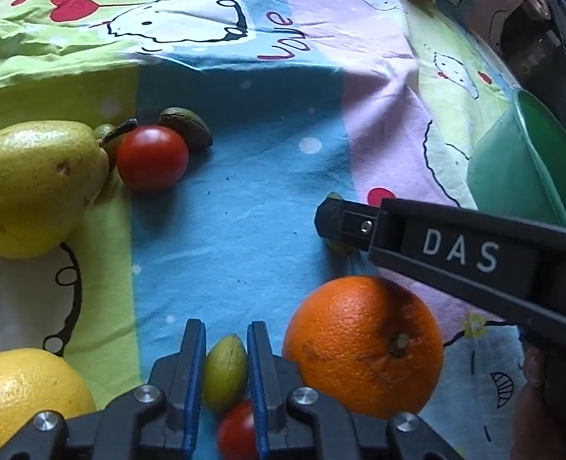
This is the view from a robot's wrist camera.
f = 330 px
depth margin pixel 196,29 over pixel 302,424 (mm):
107
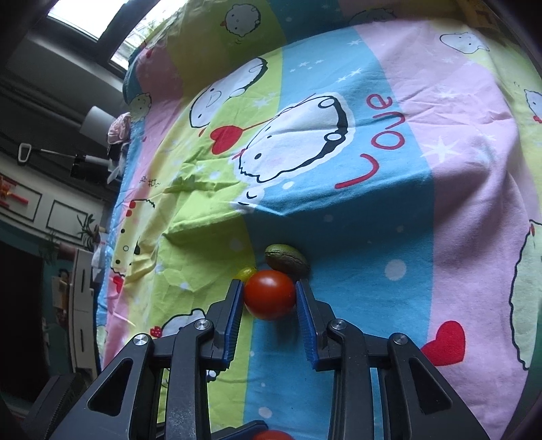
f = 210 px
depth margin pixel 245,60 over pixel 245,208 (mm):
148
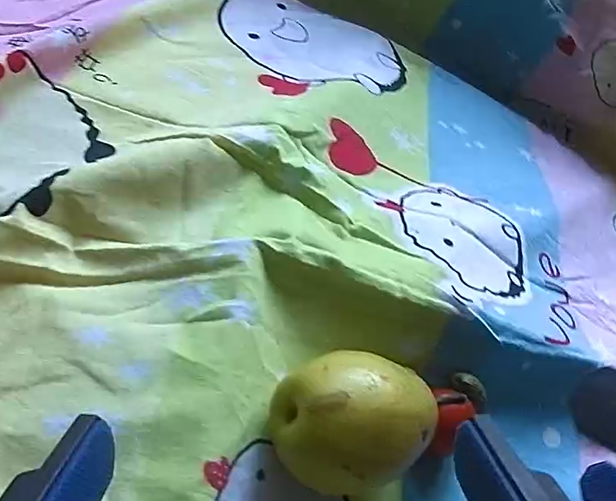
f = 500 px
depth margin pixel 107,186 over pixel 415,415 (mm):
42
